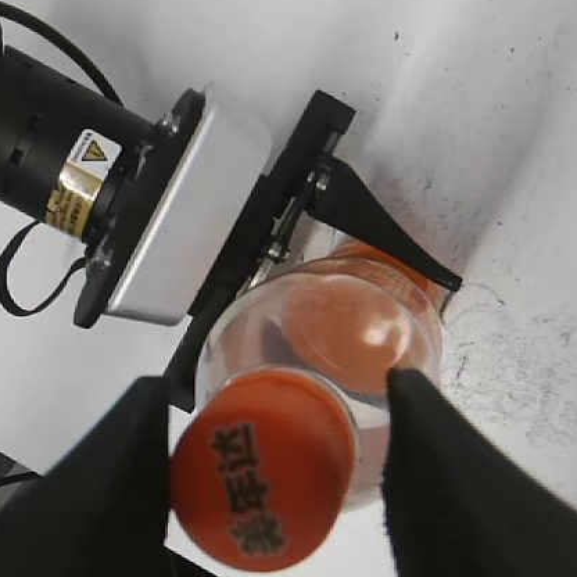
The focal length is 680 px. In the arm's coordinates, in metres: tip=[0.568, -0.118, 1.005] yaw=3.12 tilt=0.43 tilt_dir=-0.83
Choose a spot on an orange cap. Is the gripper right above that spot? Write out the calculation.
Orange cap: pixel (261, 486)
Where the gripper would land: (278, 430)
Gap right in the picture ≈ 0.004 m
Gap up in the picture ≈ -0.002 m
Picture right, in the arm's axes = (cos(yaw), sin(yaw)) = (cos(3.12), sin(3.12)) = (-1.000, 0.022)
Picture up, in the arm's axes = (-sin(yaw), cos(yaw)) = (-0.022, -1.000)
Move = gap right × picture right + gap up × picture up = 0.004 × (-1.000, 0.022) + (-0.002) × (-0.022, -1.000) = (-0.004, 0.002) m
Target = tip + move = (0.568, -0.118) + (-0.004, 0.002) = (0.564, -0.116) m
Length of the move = √((-0.004)² + 0.002²) = 0.004 m
Lined up (within 0.02 m)? 0.004 < 0.02, so yes
